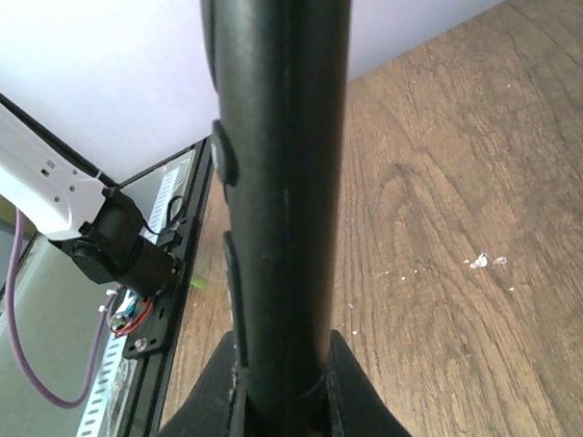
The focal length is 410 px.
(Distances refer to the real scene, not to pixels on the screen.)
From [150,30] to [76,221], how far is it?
13.21 inches

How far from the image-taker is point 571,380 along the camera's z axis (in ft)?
0.793

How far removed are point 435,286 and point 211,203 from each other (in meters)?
0.366

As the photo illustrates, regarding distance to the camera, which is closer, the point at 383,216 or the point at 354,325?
the point at 354,325

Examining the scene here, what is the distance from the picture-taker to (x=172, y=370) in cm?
43.8

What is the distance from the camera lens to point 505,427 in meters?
0.247

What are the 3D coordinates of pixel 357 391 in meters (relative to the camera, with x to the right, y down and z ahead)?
(0.011, 0.028, 0.066)

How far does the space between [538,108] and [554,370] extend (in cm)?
24.0

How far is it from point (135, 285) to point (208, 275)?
8.8cm

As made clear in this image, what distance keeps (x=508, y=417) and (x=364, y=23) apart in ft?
1.727

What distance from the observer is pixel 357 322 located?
0.347m

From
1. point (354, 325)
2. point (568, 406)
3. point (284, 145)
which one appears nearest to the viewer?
point (284, 145)

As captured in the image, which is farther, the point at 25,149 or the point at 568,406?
the point at 25,149

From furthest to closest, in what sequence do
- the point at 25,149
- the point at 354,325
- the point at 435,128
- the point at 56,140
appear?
the point at 56,140, the point at 435,128, the point at 25,149, the point at 354,325

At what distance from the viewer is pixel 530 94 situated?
1.260 feet

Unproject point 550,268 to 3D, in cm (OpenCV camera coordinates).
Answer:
(18.4, 3.6, 28.4)

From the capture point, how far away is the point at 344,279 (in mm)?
381

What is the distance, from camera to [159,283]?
50.6 centimetres

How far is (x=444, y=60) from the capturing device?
0.490 metres

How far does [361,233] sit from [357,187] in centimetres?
6.4

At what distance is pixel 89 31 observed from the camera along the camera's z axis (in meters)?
0.604

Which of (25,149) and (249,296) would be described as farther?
(25,149)

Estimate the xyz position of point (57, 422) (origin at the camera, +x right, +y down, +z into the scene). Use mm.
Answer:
(-279, 244, 490)
